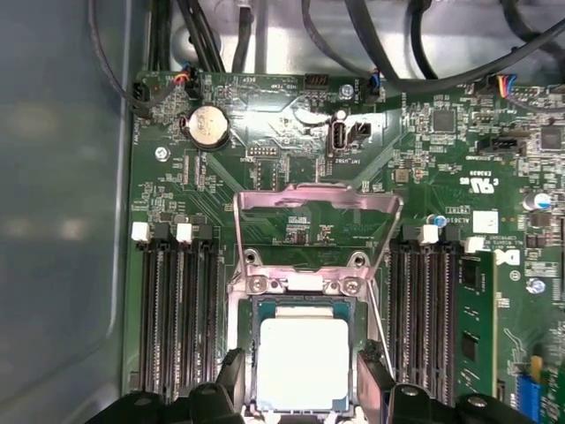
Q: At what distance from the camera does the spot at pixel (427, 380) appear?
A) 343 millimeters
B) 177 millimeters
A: B) 177 millimeters
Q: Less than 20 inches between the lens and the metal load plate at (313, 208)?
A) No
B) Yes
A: B) Yes
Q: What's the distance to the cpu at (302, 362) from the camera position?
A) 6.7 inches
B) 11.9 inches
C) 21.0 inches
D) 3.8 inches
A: A) 6.7 inches
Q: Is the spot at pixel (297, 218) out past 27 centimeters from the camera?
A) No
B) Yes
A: A) No
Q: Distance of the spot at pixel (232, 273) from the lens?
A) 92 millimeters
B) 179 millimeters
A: B) 179 millimeters
